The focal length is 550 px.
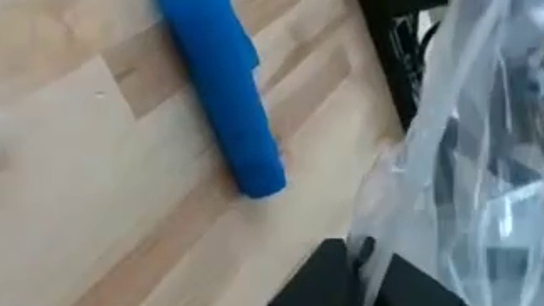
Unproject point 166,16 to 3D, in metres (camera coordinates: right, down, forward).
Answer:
(-0.068, -0.088, 0.360)

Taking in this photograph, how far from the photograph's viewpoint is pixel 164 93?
1.157 ft

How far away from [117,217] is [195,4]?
0.14 m

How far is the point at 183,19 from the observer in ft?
1.15

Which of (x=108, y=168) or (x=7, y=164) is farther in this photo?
(x=108, y=168)

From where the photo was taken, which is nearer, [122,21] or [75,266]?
[75,266]

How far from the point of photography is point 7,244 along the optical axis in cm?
26.6

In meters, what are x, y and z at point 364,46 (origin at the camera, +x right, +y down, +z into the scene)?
(0.097, -0.111, 0.573)

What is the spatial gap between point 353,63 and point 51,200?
350 millimetres

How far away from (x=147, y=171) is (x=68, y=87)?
68 mm

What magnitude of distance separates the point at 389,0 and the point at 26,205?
1.388ft

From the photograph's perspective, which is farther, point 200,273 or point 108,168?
point 200,273

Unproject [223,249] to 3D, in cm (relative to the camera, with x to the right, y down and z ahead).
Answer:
(-3.3, 6.7, 37.9)

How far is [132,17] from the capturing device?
0.34 meters

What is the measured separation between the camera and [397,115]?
2.050ft

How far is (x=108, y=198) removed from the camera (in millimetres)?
312

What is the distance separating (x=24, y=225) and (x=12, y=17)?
0.10m

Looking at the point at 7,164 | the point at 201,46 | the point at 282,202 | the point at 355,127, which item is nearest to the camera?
the point at 7,164

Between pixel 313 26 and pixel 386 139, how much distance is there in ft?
0.54

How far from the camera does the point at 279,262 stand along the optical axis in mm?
425

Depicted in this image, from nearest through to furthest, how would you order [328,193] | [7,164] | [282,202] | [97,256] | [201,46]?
[7,164], [97,256], [201,46], [282,202], [328,193]

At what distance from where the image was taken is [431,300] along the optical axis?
74 mm

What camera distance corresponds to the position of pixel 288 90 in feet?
1.50
